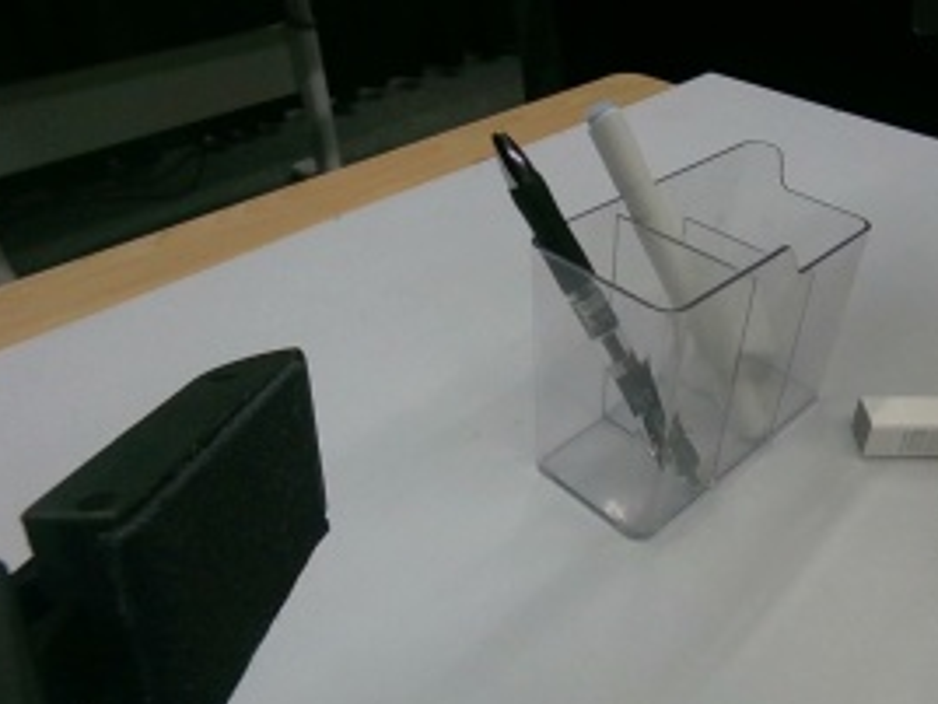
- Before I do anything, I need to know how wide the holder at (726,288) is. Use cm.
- 14.9 cm.
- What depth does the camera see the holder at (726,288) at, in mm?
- 228 mm.
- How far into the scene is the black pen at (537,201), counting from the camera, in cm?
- 23.4 cm.
